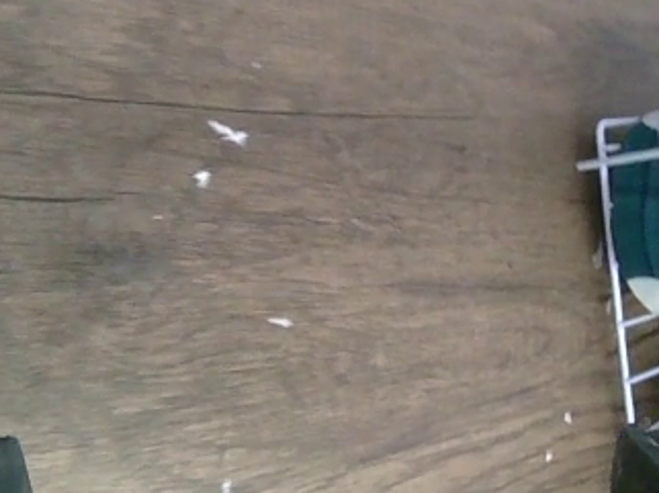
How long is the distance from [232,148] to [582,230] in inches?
8.45

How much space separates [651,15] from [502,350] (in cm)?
24.1

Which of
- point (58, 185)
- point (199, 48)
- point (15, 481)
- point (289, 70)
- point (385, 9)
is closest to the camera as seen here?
point (15, 481)

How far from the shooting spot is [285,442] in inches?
11.63

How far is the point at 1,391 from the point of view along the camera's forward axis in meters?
0.23

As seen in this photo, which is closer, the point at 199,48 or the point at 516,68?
the point at 199,48

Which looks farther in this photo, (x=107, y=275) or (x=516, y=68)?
(x=516, y=68)

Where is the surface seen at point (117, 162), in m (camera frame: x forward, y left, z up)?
(0.257, 0.068, 0.027)

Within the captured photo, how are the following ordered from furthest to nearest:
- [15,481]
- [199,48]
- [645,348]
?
[645,348], [199,48], [15,481]

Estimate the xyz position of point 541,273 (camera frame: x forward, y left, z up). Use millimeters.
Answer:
(395, -103, -13)

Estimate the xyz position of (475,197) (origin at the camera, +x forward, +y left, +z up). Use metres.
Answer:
(0.366, -0.067, 0.023)

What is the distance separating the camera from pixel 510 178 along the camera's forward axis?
15.08 inches

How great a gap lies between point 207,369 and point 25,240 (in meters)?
0.08

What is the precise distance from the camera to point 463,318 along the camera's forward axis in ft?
1.17

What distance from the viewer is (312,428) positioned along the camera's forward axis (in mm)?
303

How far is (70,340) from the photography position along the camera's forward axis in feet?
0.81

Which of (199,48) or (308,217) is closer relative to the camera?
(199,48)

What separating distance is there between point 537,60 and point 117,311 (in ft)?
0.83

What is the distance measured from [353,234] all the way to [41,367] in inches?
5.13

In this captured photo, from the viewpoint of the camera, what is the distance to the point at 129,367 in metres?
0.26

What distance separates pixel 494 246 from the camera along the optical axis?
0.37 m

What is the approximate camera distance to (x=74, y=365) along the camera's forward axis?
24.6 cm

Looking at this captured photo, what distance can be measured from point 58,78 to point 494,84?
21.2cm
